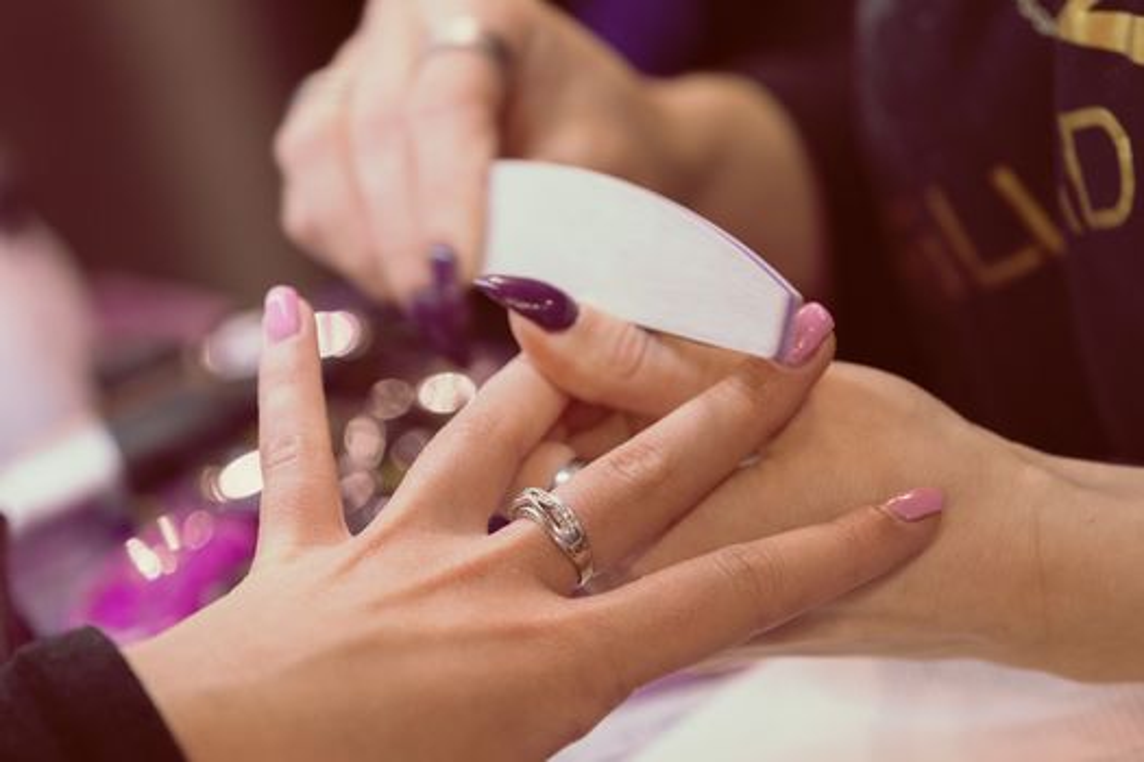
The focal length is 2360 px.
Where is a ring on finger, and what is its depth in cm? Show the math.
Location: (556, 527)
Edge pixels: (524, 490), (593, 573)
Span in the image = √((593 - 524)² + (573 - 490)²) = 108 px
Actual span ≈ 2.2 cm
Depth = focal length · actual span / span in the image = 2360 · 2.2 / 108 = 48.1 cm
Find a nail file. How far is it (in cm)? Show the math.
Location: (635, 257)
Edge pixels: (491, 197), (789, 321)
Span in the image = √((789 - 491)² + (321 - 197)²) = 323 px
Actual span ≈ 6.8 cm
Depth = focal length · actual span / span in the image = 2360 · 6.8 / 323 = 49.7 cm
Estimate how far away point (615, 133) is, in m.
0.676
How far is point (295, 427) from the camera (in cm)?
49.1
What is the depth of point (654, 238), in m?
0.491
